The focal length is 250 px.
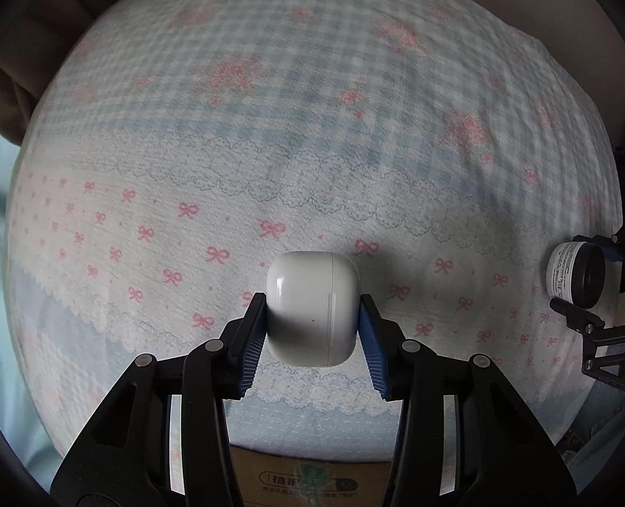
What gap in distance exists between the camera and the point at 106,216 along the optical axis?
149 millimetres

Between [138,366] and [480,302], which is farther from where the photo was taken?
[480,302]

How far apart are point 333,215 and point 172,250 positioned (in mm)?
113

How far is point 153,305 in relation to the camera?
15.2 cm

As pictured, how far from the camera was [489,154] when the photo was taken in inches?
5.93

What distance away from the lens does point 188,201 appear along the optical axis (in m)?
0.151

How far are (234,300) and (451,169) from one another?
179 mm

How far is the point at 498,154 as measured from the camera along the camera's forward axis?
0.150m

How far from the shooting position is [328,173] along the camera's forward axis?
0.500 ft

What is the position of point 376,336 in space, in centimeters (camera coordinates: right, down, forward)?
(2.3, 3.0, 8.1)

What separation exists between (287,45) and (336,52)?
0.134ft

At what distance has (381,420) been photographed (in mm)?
162

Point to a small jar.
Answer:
[576,273]

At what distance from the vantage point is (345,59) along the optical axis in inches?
5.76

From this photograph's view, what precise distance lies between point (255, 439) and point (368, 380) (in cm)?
11.0

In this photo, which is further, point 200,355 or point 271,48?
point 271,48

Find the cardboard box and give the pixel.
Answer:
[305, 479]

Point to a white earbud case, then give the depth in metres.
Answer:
[313,308], 0.096 metres

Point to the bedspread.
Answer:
[313, 153]

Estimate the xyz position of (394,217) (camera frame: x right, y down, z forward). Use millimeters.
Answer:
(54, -23, 154)
